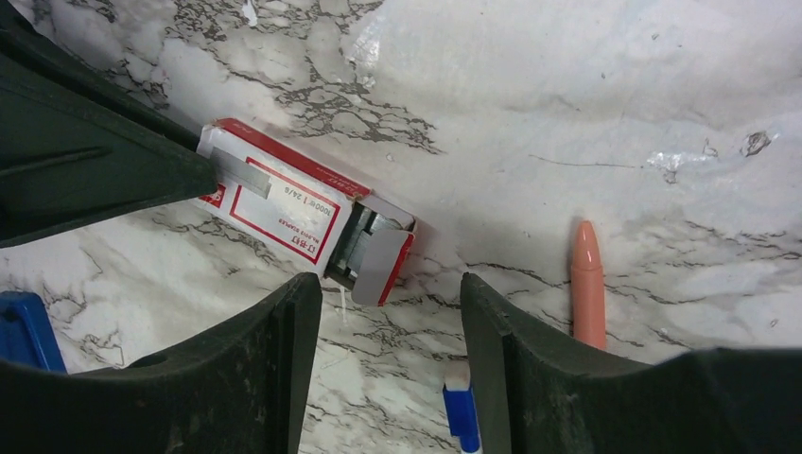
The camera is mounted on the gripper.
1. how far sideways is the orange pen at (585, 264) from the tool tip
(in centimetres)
7.0cm to the right
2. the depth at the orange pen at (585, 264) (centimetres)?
roughly 14.6cm
